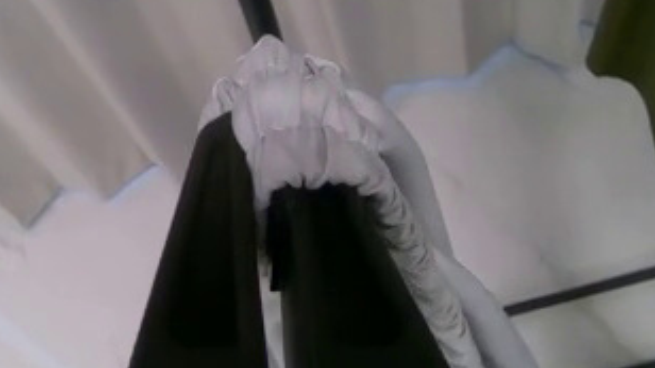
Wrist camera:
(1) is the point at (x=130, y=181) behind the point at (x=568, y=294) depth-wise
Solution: yes
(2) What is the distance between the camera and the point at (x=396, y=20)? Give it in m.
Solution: 1.39m
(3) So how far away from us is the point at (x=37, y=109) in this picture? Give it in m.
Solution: 1.27m
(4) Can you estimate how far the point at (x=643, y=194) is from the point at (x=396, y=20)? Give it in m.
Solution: 0.54m
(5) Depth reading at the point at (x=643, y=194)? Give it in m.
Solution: 1.36m
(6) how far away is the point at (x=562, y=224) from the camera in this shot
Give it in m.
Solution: 1.35m
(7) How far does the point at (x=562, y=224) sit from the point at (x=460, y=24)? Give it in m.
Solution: 0.42m
